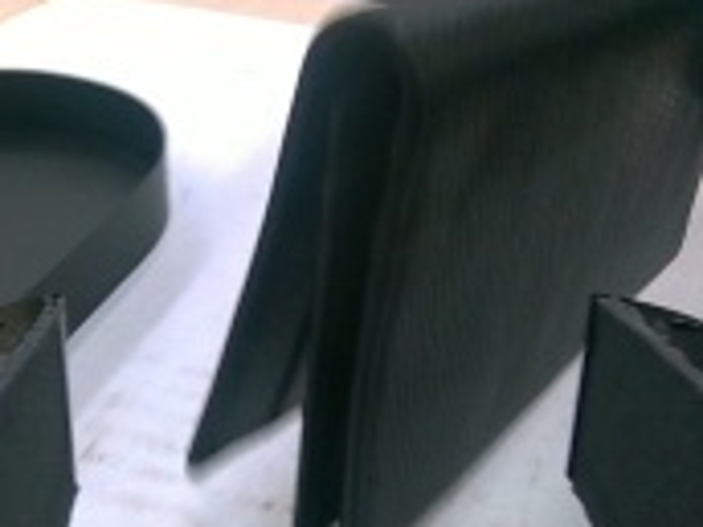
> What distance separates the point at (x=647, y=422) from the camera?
97 mm
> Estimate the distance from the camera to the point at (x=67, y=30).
530 mm
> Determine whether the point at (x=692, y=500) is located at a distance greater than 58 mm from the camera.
yes
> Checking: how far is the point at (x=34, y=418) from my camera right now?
91 mm
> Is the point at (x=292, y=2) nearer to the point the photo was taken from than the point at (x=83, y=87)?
no
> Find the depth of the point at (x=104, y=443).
249 mm
